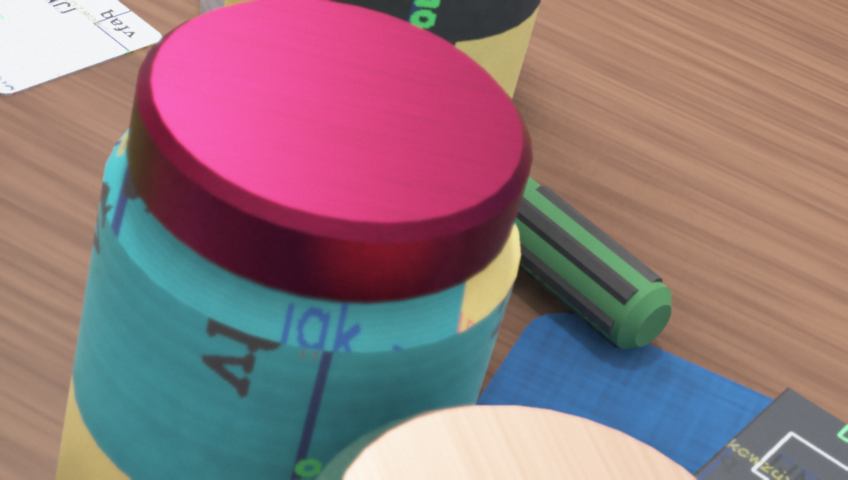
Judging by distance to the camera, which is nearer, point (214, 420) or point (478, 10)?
point (214, 420)

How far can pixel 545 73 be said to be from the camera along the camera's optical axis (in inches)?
23.54

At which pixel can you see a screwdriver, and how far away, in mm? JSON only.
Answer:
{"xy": [589, 271], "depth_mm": 501}

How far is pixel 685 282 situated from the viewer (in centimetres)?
53.6

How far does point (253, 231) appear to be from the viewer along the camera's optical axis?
0.295m

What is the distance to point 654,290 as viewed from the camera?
1.630 ft

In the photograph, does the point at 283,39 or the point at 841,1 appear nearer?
the point at 283,39

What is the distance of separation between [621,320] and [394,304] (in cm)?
19.6

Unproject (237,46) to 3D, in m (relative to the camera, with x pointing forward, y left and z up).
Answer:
(0.321, 0.028, 0.029)

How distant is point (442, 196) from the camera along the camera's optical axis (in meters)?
0.302

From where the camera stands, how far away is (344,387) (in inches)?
12.09

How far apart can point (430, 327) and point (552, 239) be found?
7.90 inches

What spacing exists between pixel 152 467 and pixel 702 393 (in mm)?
207

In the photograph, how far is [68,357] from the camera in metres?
0.466

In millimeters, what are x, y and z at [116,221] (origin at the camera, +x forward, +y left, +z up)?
(313, 45, 3)

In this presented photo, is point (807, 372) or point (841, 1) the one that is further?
point (841, 1)

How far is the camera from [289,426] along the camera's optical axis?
311 millimetres

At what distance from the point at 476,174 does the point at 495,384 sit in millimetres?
184
